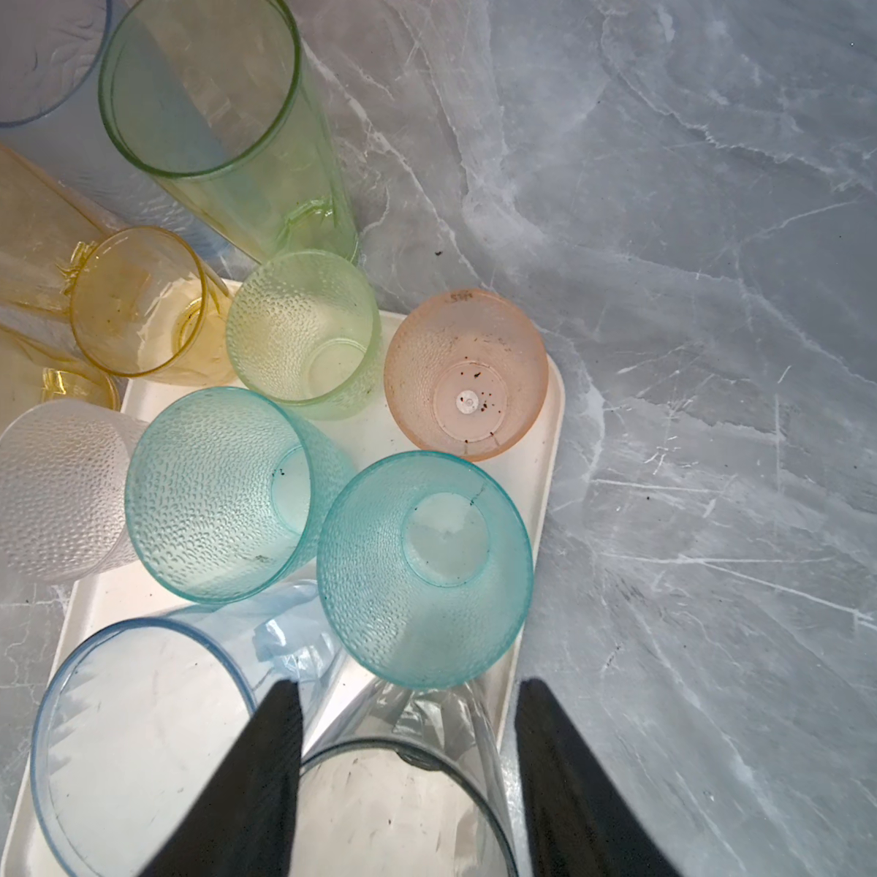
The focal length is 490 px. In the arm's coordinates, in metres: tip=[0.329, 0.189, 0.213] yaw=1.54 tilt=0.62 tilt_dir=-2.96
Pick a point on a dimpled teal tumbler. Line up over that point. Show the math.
Dimpled teal tumbler: at (426, 574)
Where the gripper would land: (446, 609)
Error right in the image ≈ -0.007 m
Error up in the image ≈ 0.012 m
Image right, in the arm's axes = (cos(yaw), sin(yaw)) = (cos(1.54), sin(1.54)) = (0.031, 1.000)
Image up, in the arm's axes = (-sin(yaw), cos(yaw)) = (-1.000, 0.031)
Move = error right * image right + error up * image up = -0.007 * (0.031, 1.000) + 0.012 * (-1.000, 0.031) = (-0.012, -0.007) m
Target = tip + move = (0.329, 0.189) + (-0.012, -0.007) = (0.317, 0.182) m
Length of the move = sqrt((-0.012)^2 + (-0.007)^2) = 0.014 m
Lined up before the move (within 0.02 m)? 0.014 < 0.02, so yes
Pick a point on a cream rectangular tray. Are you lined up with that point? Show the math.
Cream rectangular tray: at (119, 595)
Where the gripper would land: (446, 609)
Error right in the image ≈ -0.218 m
Error up in the image ≈ -0.019 m (measured parallel to the ground, though from here the point appears above the landing spot)
Image right, in the arm's axes = (cos(yaw), sin(yaw)) = (cos(1.54), sin(1.54)) = (0.031, 1.000)
Image up, in the arm's axes = (-sin(yaw), cos(yaw)) = (-1.000, 0.031)
Move = error right * image right + error up * image up = -0.218 * (0.031, 1.000) + (-0.019) * (-1.000, 0.031) = (0.012, -0.219) m
Target = tip + move = (0.329, 0.189) + (0.012, -0.219) = (0.341, -0.030) m
Length of the move = sqrt(0.012^2 + (-0.219)^2) = 0.219 m
Lined up (within 0.02 m)? 0.219 >= 0.02, so no
